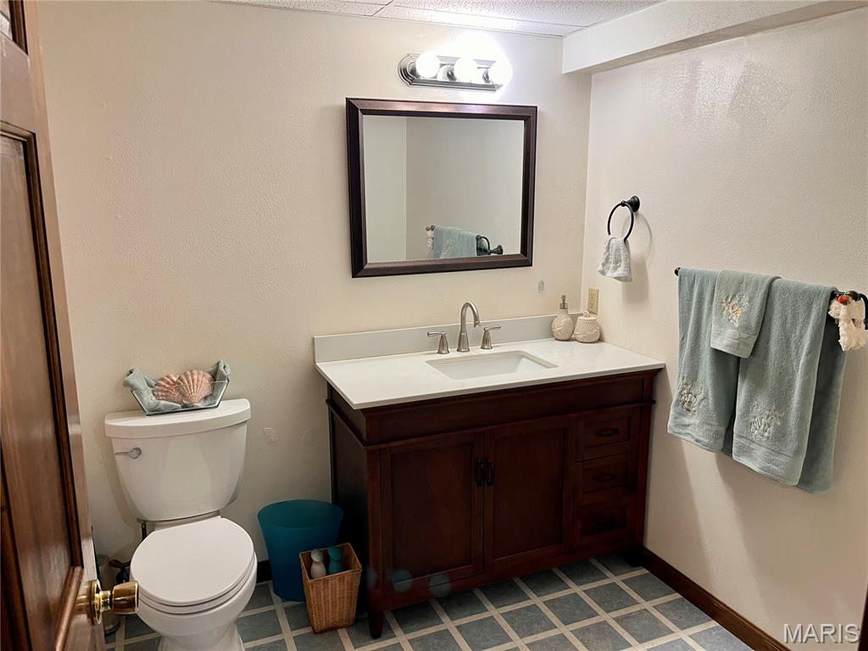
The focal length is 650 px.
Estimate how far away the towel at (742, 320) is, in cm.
208.6
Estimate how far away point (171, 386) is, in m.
2.300
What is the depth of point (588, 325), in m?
2.879
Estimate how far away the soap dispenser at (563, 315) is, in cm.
295.3
